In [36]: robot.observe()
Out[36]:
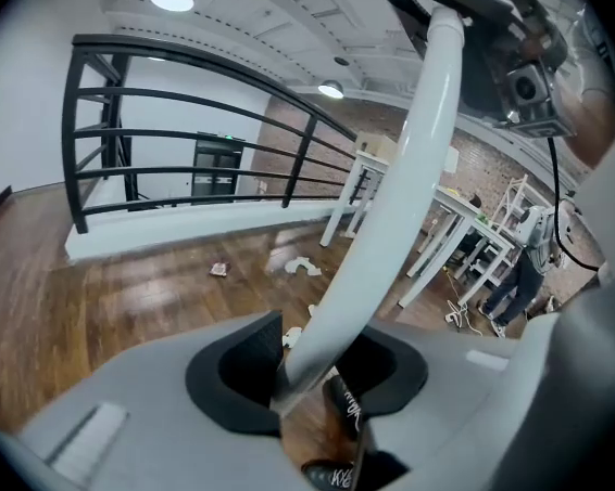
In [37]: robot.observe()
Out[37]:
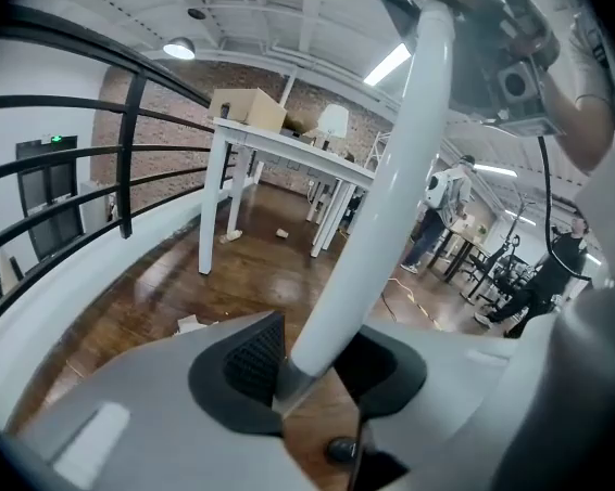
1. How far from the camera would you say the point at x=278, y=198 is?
2920 millimeters
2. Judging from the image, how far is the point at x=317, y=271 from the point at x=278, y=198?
2040 millimeters
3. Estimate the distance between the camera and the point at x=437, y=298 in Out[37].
1640 millimeters
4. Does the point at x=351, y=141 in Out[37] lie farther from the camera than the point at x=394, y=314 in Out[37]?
yes
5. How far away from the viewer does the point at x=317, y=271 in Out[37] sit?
1310 millimeters
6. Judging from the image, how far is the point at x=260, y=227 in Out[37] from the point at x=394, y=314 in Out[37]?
1430 millimeters
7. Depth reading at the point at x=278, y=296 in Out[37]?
930 millimeters
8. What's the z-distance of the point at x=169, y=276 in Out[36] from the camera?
644 millimeters
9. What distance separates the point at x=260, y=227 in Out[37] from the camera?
1619 millimeters
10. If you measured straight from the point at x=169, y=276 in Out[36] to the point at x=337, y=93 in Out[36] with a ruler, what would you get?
3932 millimeters
